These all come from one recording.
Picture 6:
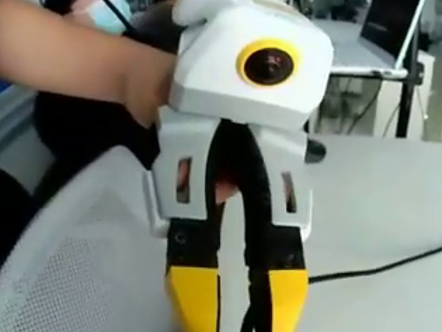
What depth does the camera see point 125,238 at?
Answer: 29.2 cm
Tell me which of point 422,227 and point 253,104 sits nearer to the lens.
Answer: point 253,104
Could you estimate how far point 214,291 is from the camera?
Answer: 11.5 cm
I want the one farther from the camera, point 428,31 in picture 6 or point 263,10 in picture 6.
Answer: point 428,31 in picture 6
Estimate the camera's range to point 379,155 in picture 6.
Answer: 50.9 cm
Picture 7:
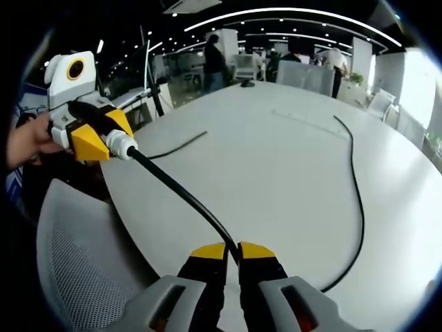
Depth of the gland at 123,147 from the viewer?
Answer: 9.1 cm
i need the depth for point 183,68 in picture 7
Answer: 396.9 cm
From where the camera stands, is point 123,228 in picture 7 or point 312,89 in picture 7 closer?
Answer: point 123,228 in picture 7
